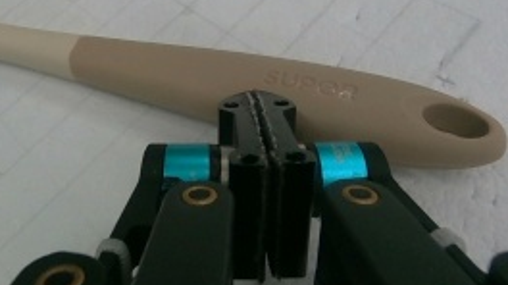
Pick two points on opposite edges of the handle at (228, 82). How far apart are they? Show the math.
Actual size: about 11.8 cm
Edges: (74, 48), (506, 146)
Size in the image = sqrt((506 - 74)^2 + (146 - 48)^2) = 443 px
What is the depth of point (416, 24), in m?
0.127
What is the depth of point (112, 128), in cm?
12.9
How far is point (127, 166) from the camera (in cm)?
12.1
